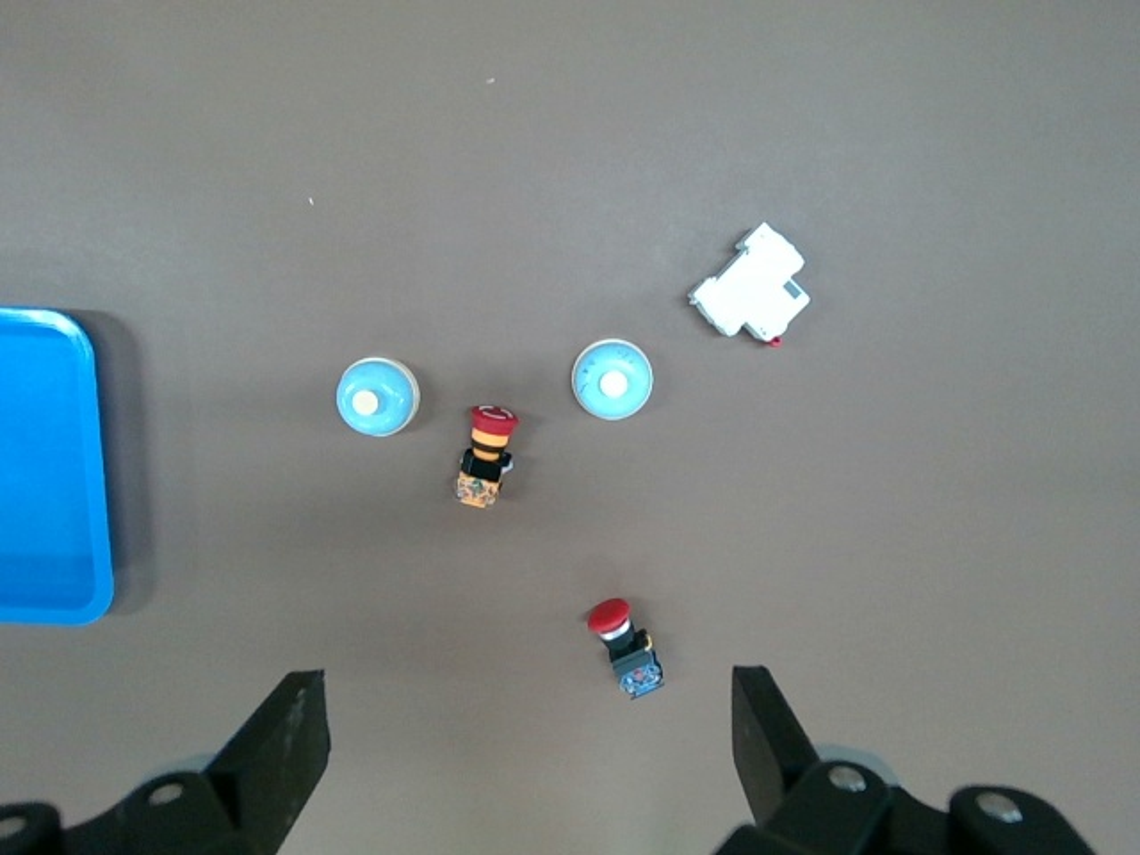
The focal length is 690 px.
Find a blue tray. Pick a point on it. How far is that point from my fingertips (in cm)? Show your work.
Where the fingertips would meet: pixel (528, 681), depth ≈ 16.4 cm
Blue tray: pixel (57, 579), depth ≈ 59.3 cm
Ahead = object depth - fingertip depth = 59.3 - 16.4 = 42.9 cm
Right of the fingertips ≈ -43.7 cm
Down from the fingertips ≈ 7.0 cm
Distance = √(ahead² + right² + down²) = √(42.9² + (-43.7)² + 7.0²) = 61.6 cm
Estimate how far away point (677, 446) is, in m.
0.57
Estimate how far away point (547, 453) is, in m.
0.57
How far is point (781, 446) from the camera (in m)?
0.56
